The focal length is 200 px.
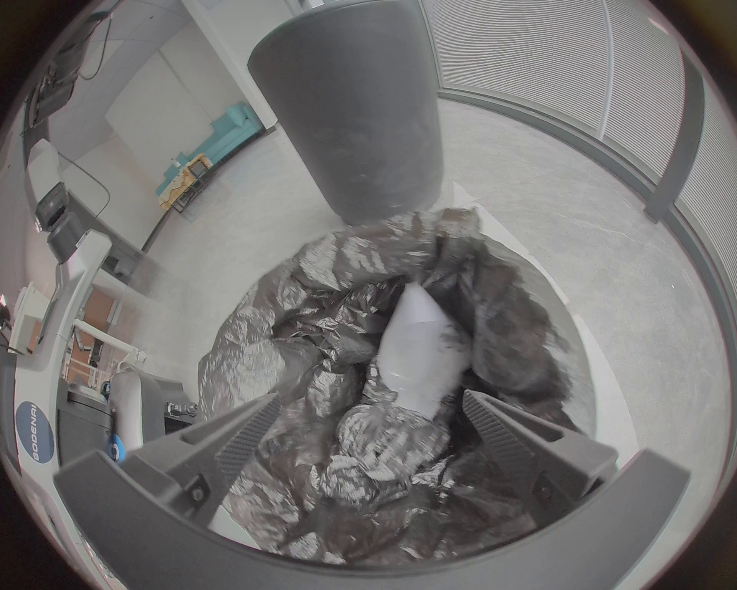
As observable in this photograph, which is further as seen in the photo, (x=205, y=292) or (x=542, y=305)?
(x=205, y=292)

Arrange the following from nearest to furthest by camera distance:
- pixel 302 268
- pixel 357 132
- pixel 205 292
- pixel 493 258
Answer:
pixel 493 258, pixel 302 268, pixel 357 132, pixel 205 292

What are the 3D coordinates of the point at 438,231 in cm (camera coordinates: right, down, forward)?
(4.3, -3.9, 11.3)

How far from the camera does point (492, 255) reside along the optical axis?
0.10 meters

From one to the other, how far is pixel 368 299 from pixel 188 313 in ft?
3.05

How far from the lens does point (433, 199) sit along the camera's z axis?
0.44 meters

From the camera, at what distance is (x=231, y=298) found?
0.58 m

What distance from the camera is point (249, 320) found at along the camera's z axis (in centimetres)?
13.9

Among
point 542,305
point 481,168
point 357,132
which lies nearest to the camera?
point 542,305

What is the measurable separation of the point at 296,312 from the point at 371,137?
0.30m

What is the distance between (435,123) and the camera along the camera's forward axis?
306 millimetres

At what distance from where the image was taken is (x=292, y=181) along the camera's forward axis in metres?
0.86

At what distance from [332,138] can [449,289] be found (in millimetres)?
313

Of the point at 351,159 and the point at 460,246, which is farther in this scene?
the point at 351,159

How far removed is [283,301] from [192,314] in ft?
2.74

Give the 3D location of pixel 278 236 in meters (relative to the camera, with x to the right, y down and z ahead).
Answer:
(-0.316, -0.209, 0.647)

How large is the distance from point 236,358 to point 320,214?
588 mm

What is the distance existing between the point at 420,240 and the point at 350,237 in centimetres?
5.3

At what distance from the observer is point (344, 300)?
0.530ft

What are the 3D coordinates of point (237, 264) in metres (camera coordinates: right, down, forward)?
(-0.506, -0.120, 0.671)

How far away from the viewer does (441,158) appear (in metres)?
0.38

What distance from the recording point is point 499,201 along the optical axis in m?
0.41

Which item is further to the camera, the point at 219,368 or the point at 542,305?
the point at 219,368
